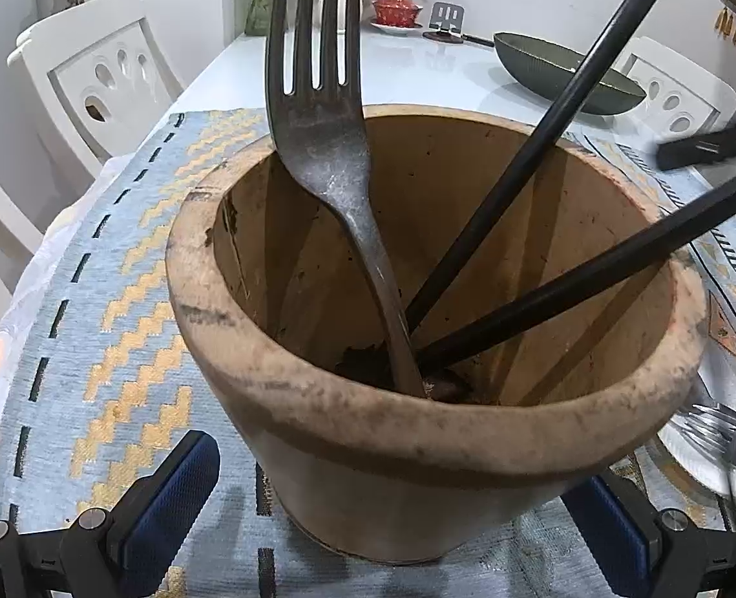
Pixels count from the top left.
Q: Work out how far the point at (x=510, y=199) is from the camera's viewpoint. [metres]
A: 0.088 metres
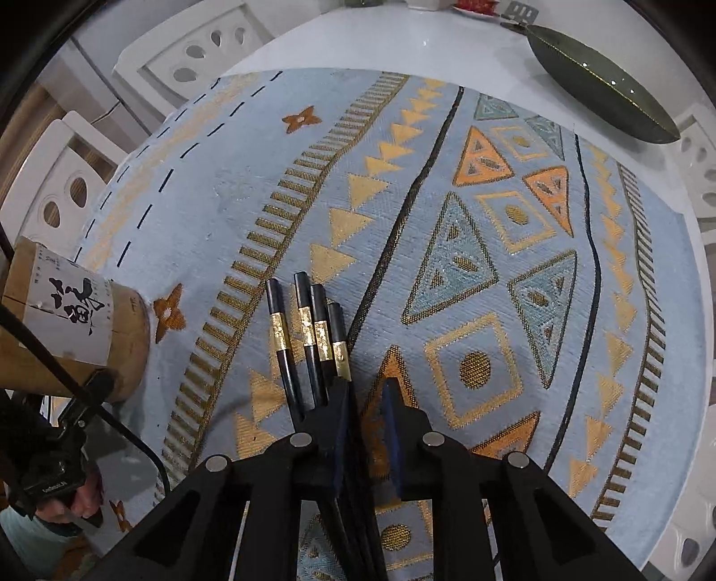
Q: Work out how far the point at (x=213, y=387) is from the camera's viewpoint. [metres]
A: 0.148 metres
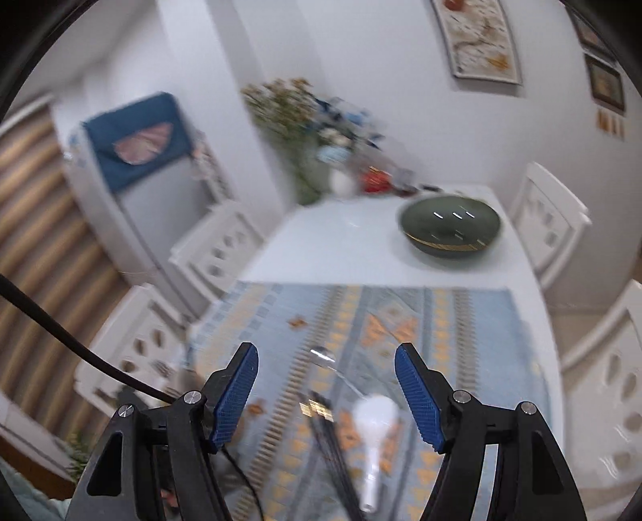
Q: Work out how far the point at (x=313, y=107) is from the camera's viewpoint. [metres]
A: 0.753 metres
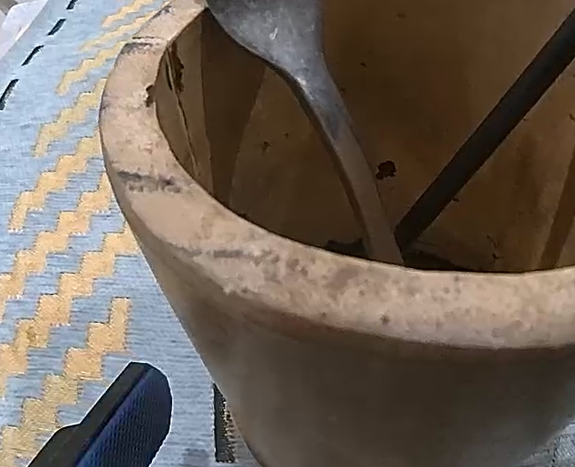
Q: Work out how far the point at (x=568, y=35) is from the camera's viewpoint. [metres]
A: 0.080 metres
